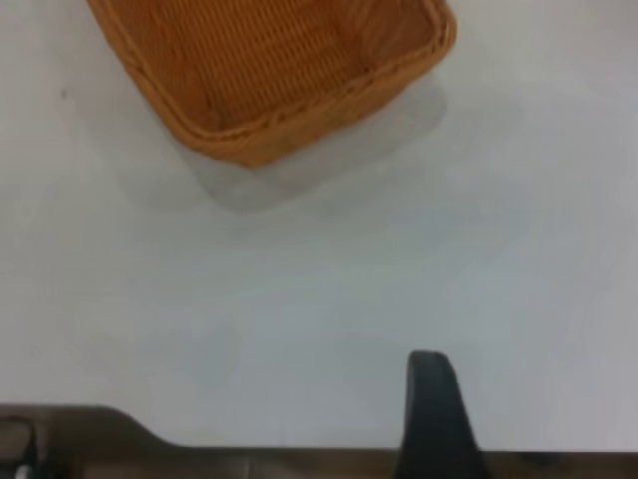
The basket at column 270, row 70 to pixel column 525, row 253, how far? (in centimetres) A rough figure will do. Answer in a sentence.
The direct distance between the basket at column 270, row 70 and pixel column 525, row 253 works out to 24 centimetres.
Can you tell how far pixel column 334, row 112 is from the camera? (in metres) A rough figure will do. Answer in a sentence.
The estimated depth of pixel column 334, row 112 from the camera is 0.38 metres.
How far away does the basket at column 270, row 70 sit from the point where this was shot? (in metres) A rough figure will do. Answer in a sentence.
The z-distance from the camera to the basket at column 270, row 70 is 0.48 metres.
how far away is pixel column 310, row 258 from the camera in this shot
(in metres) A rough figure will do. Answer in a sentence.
The camera is separated from pixel column 310, row 258 by 0.43 metres.
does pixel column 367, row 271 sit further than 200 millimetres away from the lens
Yes
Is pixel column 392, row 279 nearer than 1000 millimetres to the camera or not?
Yes
